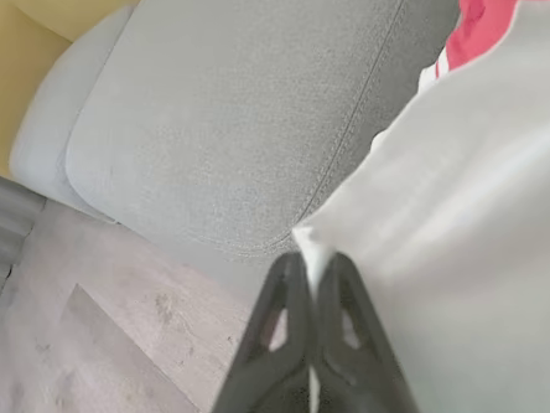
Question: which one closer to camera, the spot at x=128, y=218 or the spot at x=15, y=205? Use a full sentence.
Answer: Of the spot at x=15, y=205 and the spot at x=128, y=218, the one nearer the lens is the spot at x=128, y=218.

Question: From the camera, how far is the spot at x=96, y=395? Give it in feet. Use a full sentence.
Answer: The camera's distance to the spot at x=96, y=395 comes out to 5.2 feet.

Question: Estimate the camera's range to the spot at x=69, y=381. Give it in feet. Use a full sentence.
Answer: Measured from the camera, the spot at x=69, y=381 is 5.9 feet away.

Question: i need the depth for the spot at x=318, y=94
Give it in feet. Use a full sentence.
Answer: Judging by eye, the spot at x=318, y=94 is 1.6 feet from the camera.

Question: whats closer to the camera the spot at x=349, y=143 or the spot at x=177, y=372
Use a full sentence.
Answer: In the comparison between the spot at x=349, y=143 and the spot at x=177, y=372, the closer to the camera is the spot at x=349, y=143.

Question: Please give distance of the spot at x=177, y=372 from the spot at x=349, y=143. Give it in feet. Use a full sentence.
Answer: Measured in 3D, the distance from the spot at x=177, y=372 to the spot at x=349, y=143 is 3.0 feet.

